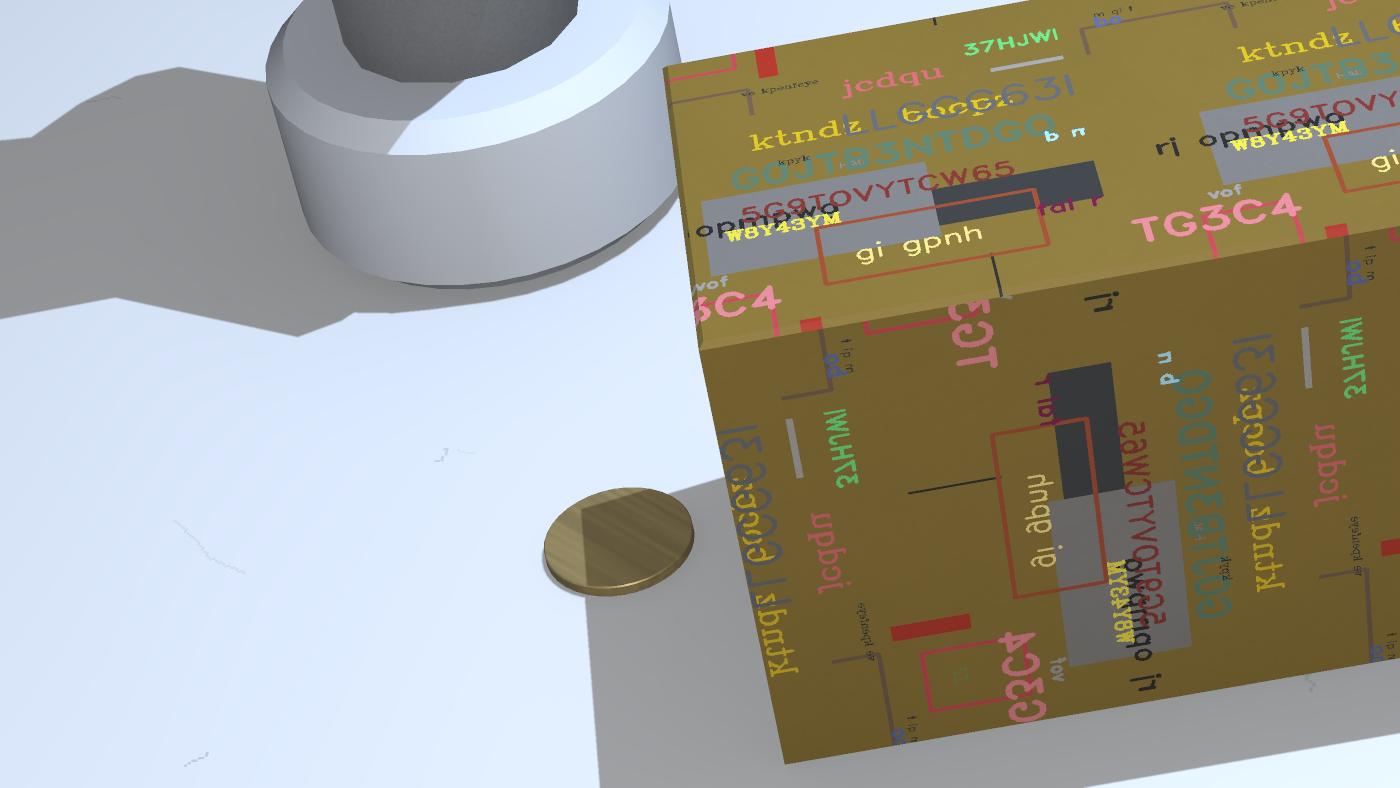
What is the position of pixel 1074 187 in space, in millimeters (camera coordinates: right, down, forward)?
(49, -27, 464)

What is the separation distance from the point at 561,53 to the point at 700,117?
100 mm

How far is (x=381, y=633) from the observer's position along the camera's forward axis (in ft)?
1.753

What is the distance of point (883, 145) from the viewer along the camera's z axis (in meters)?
0.478

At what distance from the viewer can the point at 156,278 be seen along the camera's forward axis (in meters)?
0.616

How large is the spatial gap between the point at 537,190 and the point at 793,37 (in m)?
0.080

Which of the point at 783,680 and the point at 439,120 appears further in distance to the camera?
the point at 439,120

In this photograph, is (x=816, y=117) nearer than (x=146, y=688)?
Yes

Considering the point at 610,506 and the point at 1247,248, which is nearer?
the point at 1247,248

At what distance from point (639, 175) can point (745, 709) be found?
0.120 m

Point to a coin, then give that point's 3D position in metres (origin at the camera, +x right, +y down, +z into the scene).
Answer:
(619, 541), at (-0.012, 0.022, 0.539)

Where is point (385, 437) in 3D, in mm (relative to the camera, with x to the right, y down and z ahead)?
(-51, 7, 571)

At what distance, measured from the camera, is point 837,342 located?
45.2 cm

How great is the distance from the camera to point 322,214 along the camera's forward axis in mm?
601

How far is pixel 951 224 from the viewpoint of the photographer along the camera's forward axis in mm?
462

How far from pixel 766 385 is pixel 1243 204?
0.066 m

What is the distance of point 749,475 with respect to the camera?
0.464m

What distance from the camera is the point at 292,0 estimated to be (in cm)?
68.2
